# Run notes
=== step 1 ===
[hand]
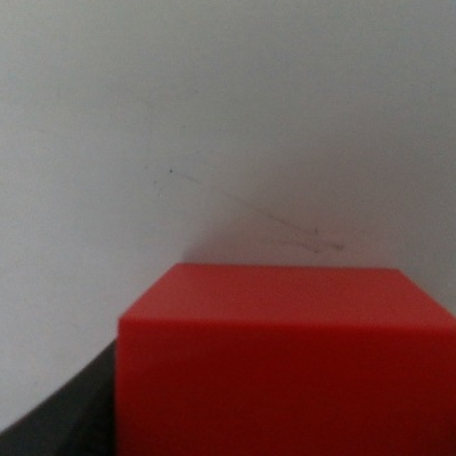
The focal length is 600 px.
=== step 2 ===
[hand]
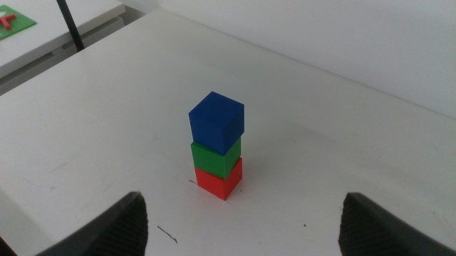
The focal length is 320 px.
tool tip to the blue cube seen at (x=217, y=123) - 260 millimetres.
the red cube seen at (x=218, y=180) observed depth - 451 millimetres.
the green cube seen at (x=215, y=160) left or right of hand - Left.
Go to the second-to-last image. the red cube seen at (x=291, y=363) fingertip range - 30 millimetres.
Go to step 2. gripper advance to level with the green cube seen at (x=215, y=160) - 279 millimetres.
